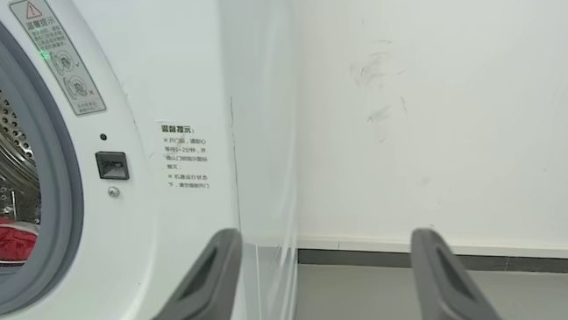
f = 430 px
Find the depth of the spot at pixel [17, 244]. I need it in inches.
23.7 inches.
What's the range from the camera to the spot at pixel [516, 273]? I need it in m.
Maybe 0.998 meters.
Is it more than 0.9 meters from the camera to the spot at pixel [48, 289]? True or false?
false
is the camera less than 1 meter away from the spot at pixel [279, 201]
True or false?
true
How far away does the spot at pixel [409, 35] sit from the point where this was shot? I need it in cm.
87.4 centimeters from the camera.
